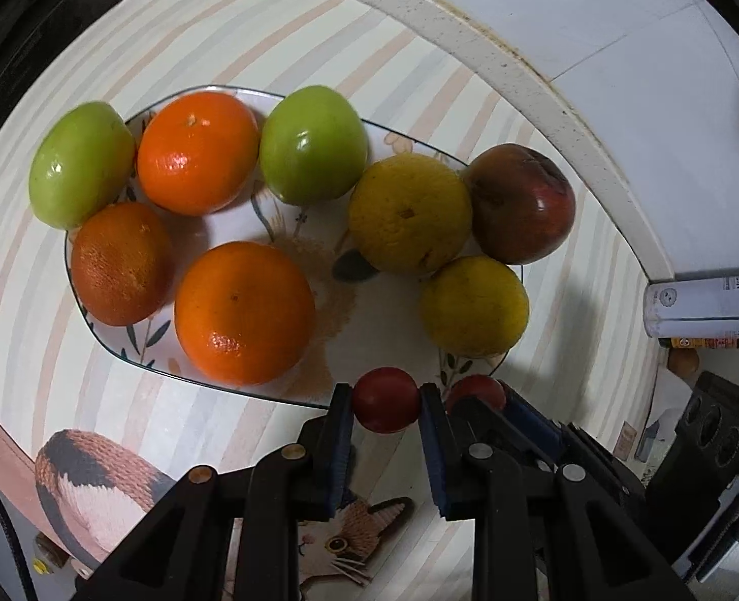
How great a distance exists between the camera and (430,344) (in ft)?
0.616

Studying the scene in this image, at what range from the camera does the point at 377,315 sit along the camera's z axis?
18.0 centimetres

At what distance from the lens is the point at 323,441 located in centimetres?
8.2

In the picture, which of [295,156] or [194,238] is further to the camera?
[194,238]

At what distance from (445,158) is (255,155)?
11.5 centimetres

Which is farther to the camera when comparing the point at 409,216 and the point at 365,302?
the point at 365,302

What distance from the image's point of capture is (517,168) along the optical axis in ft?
0.422

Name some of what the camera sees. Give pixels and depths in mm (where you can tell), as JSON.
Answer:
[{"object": "small red tomato", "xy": [385, 406], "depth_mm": 112}, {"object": "dark red apple", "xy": [521, 204], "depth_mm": 130}, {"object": "striped cloth", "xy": [51, 352]}, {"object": "patterned fruit plate", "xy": [381, 301], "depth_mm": 182}, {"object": "white can", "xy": [711, 306]}]

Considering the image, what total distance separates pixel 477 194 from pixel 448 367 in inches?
4.04

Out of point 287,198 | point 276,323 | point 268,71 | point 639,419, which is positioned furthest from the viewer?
point 639,419

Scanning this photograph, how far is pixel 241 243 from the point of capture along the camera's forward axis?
12.1 cm

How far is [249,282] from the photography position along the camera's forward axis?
0.113 meters

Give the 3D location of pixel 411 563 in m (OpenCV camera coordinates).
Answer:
(0.031, 0.214, 0.186)

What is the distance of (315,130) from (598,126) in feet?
0.933

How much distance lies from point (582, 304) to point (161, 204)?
0.341 metres

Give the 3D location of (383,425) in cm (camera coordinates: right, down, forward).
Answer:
(0.5, 4.8, 11.4)

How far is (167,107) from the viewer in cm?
10.4

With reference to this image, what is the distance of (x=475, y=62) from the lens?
218 mm
